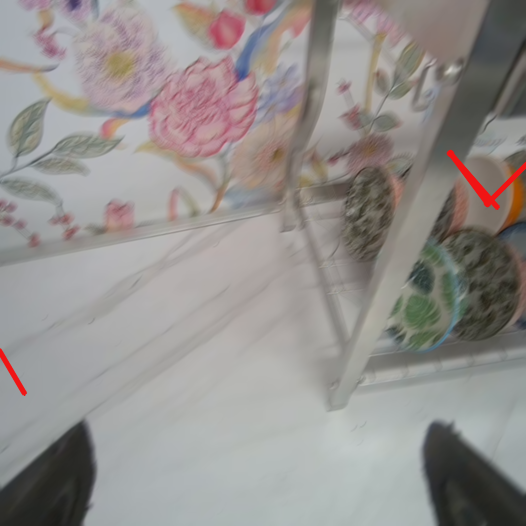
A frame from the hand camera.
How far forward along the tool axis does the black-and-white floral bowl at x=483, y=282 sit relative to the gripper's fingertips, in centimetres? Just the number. 25
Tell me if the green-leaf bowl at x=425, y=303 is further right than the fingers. yes
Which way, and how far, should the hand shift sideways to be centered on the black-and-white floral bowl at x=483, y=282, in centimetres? 24 right
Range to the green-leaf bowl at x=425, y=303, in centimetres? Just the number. 38
